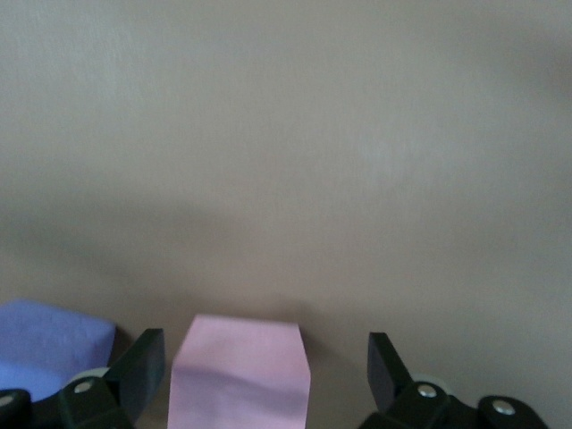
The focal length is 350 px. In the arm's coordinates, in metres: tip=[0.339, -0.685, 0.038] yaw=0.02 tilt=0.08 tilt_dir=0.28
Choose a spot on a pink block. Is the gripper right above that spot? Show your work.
Pink block: pixel (241, 373)
Going straight down, the gripper lands at: (266, 319)
Gap right in the image ≈ -0.012 m
Gap up in the image ≈ -0.004 m
Image right, in the arm's axes = (cos(yaw), sin(yaw)) = (cos(0.02), sin(0.02)) = (1.000, 0.020)
Image up, in the arm's axes = (-sin(yaw), cos(yaw)) = (-0.020, 1.000)
Move = gap right × image right + gap up × image up = -0.012 × (1.000, 0.020) + (-0.004) × (-0.020, 1.000) = (-0.012, -0.004) m
Target = tip + move = (0.339, -0.685) + (-0.012, -0.004) = (0.327, -0.689) m
Distance to move = √((-0.012)² + (-0.004)²) = 0.013 m
Lined up (within 0.02 m)? 0.013 < 0.02, so yes
